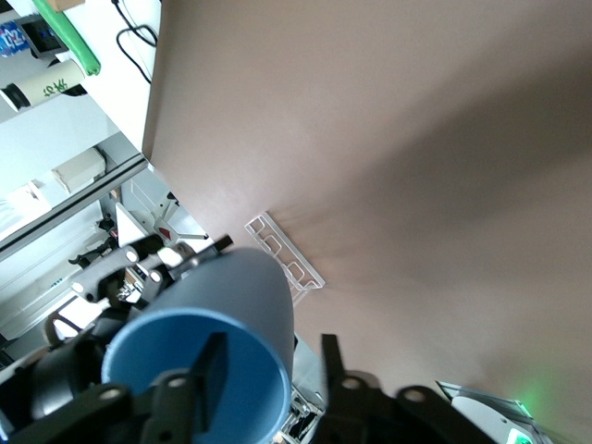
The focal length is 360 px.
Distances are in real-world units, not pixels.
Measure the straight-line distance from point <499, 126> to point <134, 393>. 382 millimetres
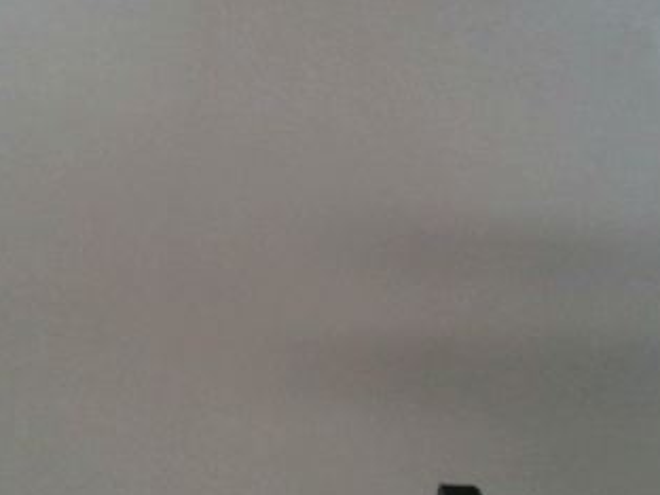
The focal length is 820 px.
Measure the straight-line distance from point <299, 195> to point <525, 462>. 239 millimetres
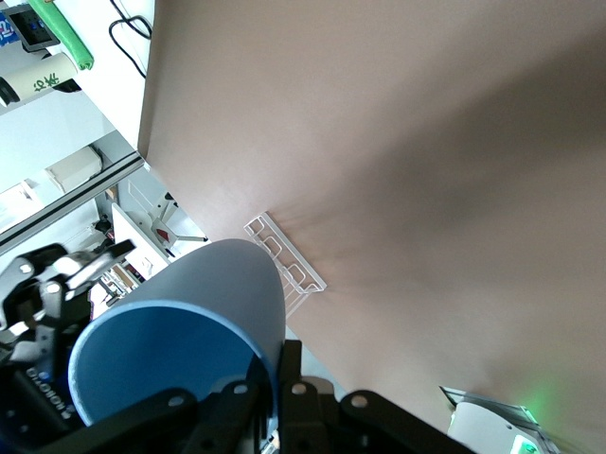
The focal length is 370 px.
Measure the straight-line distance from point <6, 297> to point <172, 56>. 526 millimetres
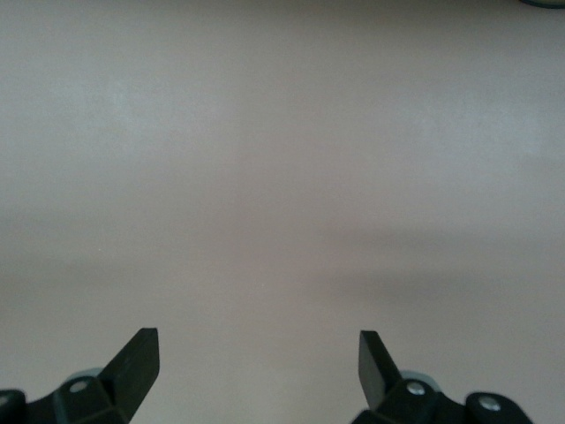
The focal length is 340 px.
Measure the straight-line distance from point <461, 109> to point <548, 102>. 140 millimetres
